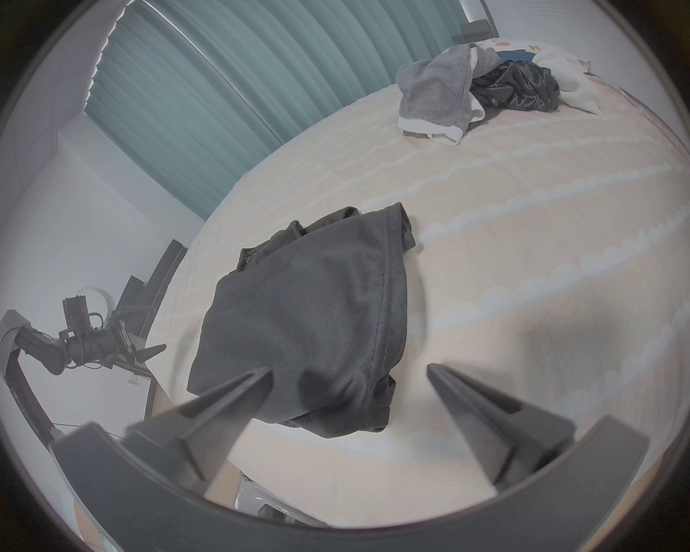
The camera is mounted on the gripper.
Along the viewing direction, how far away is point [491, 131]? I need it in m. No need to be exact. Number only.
0.18
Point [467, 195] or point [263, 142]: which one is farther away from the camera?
point [263, 142]
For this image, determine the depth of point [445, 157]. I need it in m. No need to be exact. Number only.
0.19
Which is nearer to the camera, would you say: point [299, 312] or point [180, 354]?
point [299, 312]
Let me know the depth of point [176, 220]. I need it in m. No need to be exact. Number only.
1.78
